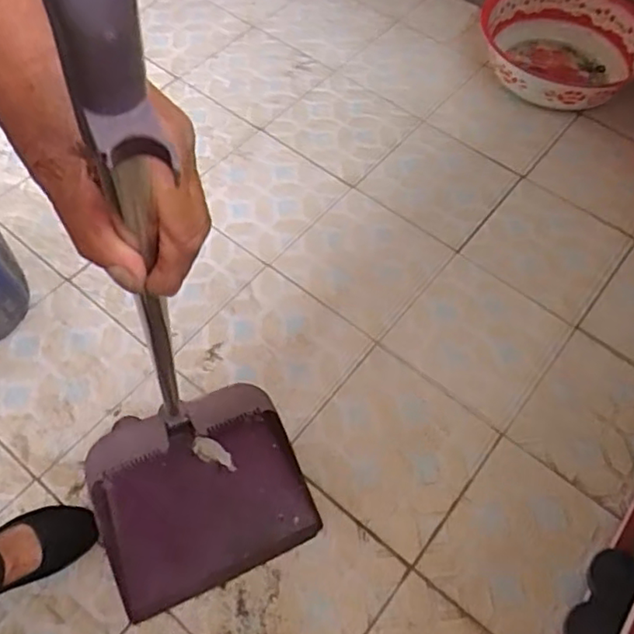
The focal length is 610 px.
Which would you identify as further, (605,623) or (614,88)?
(614,88)

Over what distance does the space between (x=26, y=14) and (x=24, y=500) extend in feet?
2.713

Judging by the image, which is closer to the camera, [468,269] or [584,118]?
[468,269]

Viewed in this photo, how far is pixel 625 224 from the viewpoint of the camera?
3.732 ft

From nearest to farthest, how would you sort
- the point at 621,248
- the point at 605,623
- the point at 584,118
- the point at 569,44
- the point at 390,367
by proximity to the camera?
the point at 605,623
the point at 390,367
the point at 621,248
the point at 584,118
the point at 569,44

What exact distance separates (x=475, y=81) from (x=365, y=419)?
32.86 inches

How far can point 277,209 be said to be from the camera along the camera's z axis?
117.0cm

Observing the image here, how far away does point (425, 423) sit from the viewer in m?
0.970

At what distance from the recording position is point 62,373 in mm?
1011

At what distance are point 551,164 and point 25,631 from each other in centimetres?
119.0

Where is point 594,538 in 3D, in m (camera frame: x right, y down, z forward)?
(0.399, 0.318, 0.870)

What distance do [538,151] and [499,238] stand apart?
24.7 cm

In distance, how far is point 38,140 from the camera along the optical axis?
25.4cm

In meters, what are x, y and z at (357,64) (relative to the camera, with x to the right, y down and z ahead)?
(0.095, -0.583, 1.372)

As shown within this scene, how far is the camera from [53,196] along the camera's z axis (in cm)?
26.5

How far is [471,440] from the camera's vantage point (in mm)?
949

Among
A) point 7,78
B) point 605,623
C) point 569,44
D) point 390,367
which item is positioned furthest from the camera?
point 569,44

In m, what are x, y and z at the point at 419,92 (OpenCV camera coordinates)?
(0.231, -0.501, 1.328)

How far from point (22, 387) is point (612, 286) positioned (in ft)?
3.355

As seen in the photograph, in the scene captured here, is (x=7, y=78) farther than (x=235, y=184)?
No

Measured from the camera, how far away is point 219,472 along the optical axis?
2.935ft

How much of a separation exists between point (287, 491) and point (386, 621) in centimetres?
21.6

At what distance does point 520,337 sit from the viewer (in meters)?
1.032
